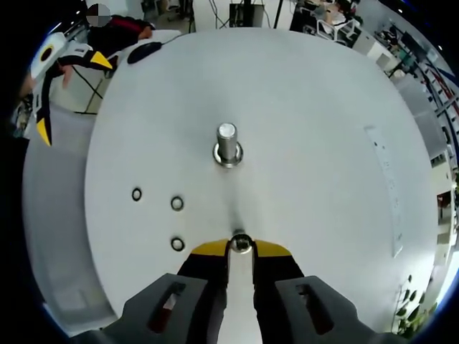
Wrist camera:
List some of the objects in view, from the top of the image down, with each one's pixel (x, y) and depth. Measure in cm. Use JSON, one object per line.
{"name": "silver metal bolt", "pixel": [228, 153], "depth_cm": 16.3}
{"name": "small metal ring", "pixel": [236, 160], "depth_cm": 18.2}
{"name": "small metal ring", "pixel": [136, 194], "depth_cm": 18.2}
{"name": "small metal ring", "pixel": [176, 240], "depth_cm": 16.8}
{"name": "silver metal bolt", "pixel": [241, 243], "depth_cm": 12.2}

